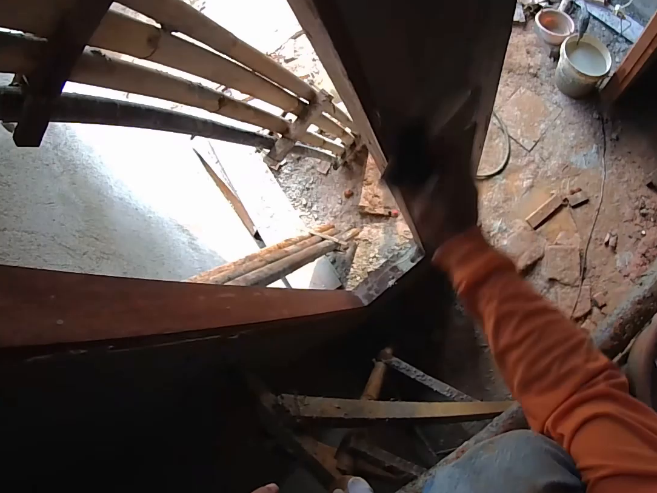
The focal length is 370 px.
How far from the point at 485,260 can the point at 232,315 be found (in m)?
0.400

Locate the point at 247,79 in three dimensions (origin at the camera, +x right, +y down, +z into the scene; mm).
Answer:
(-196, -376, 778)

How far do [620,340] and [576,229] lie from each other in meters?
1.698

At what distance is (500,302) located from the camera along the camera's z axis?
1.094 ft

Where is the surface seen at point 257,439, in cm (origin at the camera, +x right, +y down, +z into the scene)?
(-15.8, 38.4, 67.5)

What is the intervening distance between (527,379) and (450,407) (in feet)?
2.385

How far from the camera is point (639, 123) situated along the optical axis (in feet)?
5.744

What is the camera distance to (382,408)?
835 millimetres

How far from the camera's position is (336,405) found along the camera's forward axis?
2.444 feet

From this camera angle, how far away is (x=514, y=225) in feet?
6.287

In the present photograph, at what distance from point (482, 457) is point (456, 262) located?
0.662ft

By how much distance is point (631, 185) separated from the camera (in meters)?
1.722

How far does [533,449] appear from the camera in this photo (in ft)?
0.710

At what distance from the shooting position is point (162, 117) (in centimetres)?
63.7

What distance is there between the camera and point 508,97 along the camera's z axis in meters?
2.022

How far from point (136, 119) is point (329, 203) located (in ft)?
5.798

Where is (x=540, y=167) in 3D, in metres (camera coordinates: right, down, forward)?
(1.242, -0.485, 1.926)
